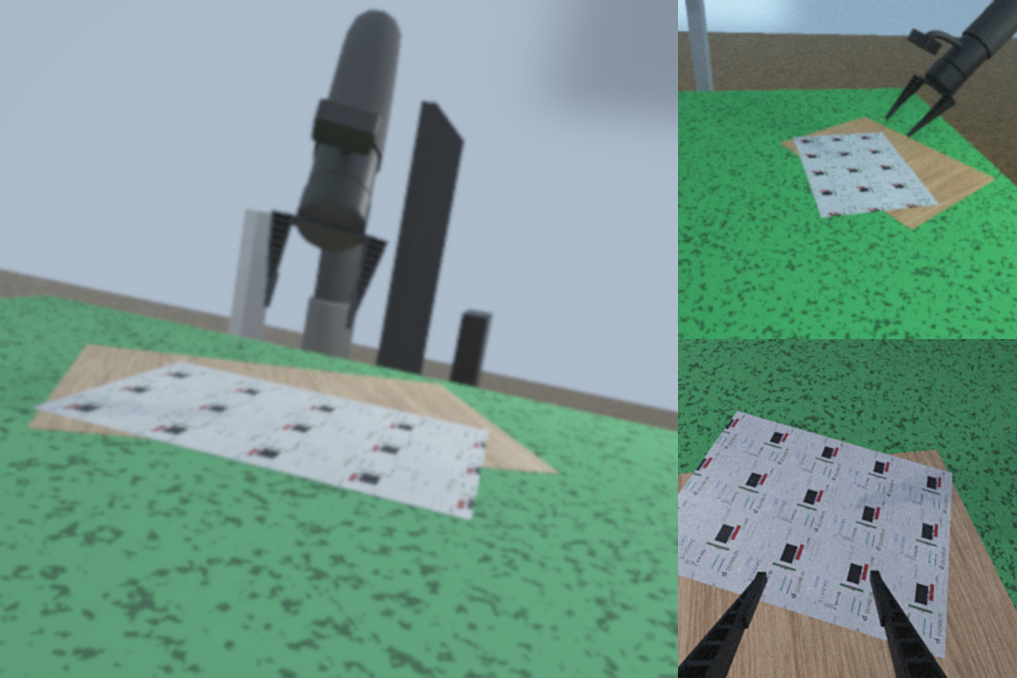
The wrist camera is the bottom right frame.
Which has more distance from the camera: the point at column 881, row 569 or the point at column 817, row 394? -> The point at column 817, row 394 lies farther out.
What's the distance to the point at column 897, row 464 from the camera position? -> I'd estimate 29.4 cm.
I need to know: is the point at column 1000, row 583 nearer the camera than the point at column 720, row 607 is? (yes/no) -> no
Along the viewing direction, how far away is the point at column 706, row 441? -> 26.6 cm from the camera.
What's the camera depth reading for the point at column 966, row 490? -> Depth: 29.3 cm.
